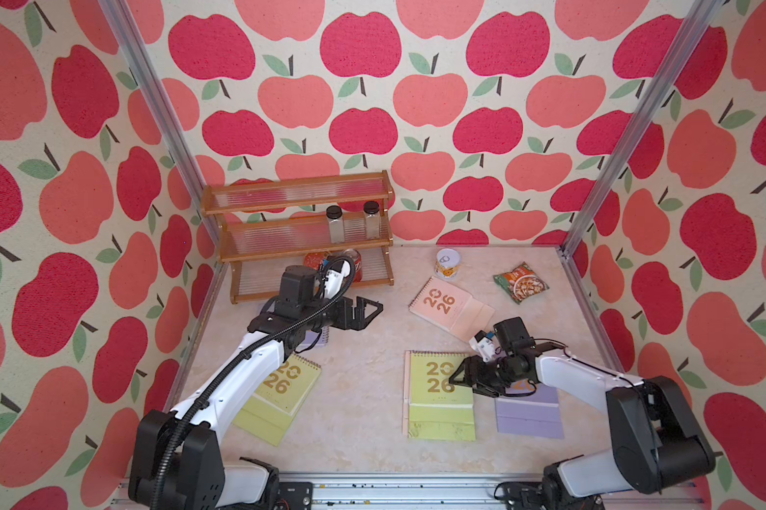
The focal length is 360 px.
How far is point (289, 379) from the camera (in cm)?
91.3
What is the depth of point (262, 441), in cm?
83.5
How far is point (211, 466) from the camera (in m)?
0.425
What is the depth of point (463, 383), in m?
0.812
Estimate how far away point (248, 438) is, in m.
0.833
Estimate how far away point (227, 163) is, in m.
1.025
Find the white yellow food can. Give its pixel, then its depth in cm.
(447, 260), 111.3 cm
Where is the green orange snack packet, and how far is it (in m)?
(521, 283), 1.093 m
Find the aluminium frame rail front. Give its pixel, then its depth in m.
(352, 504), 0.765 m
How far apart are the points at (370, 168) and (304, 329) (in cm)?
58.9
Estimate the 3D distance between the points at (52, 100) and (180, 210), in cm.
41.9
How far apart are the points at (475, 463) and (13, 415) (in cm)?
84.0
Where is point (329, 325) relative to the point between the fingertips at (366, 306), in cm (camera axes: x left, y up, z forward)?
7.1, -3.1, -8.9
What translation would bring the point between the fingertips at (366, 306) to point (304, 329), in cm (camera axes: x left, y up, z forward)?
10.6, -2.9, -17.0
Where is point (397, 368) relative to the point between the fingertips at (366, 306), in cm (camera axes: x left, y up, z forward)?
-7.7, -17.4, 14.0
